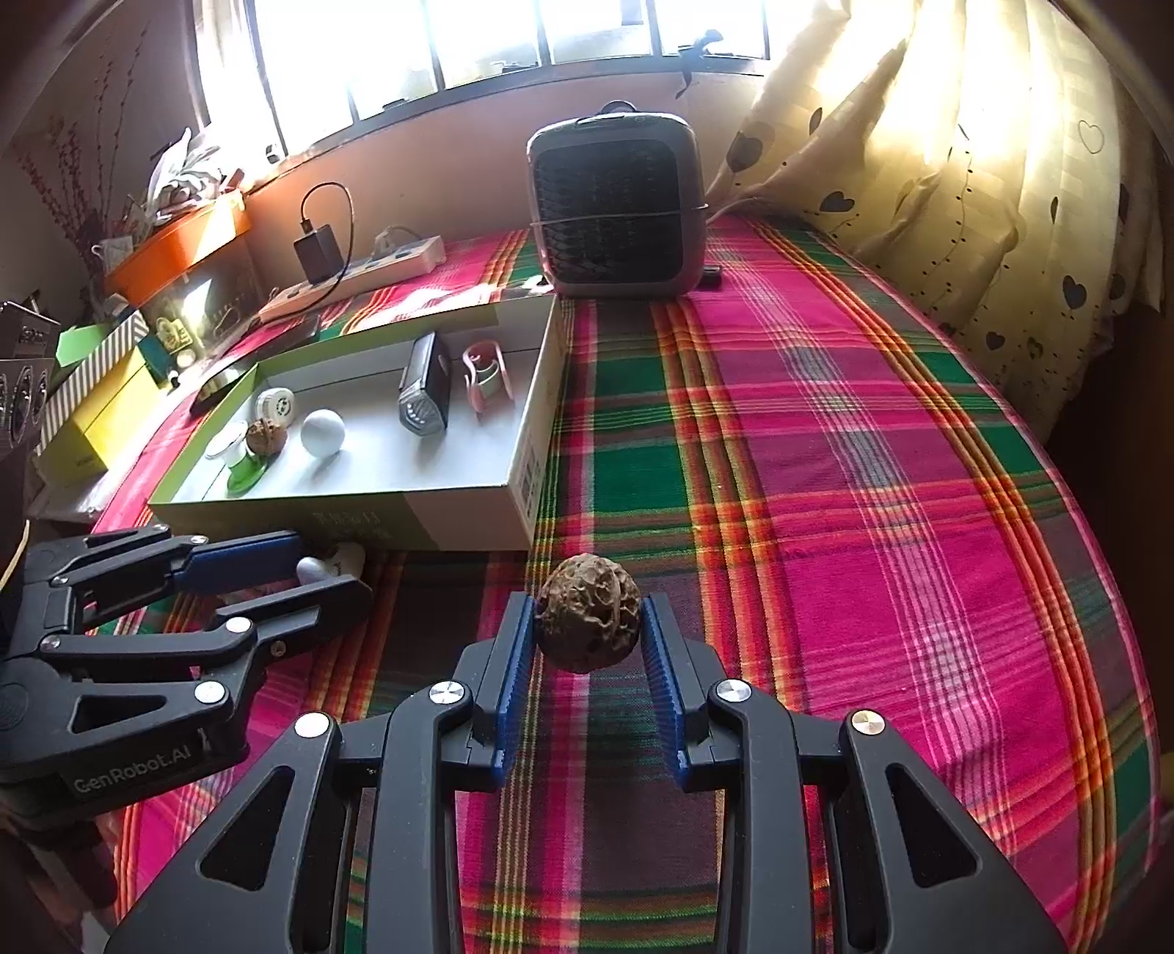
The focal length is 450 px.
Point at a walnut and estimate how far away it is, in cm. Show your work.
Location: (588, 604)
Edge pixels: (588, 554), (588, 672)
Size in the image = 672 - 554 = 118 px
Actual size ≈ 3.1 cm
Depth = focal length · actual size / size in the image = 450 · 3.1 / 118 = 11.8 cm
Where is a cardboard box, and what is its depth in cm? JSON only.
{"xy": [458, 488], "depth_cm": 14.0}
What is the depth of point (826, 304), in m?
0.274
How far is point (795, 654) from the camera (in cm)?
12.5
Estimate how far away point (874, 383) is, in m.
0.208
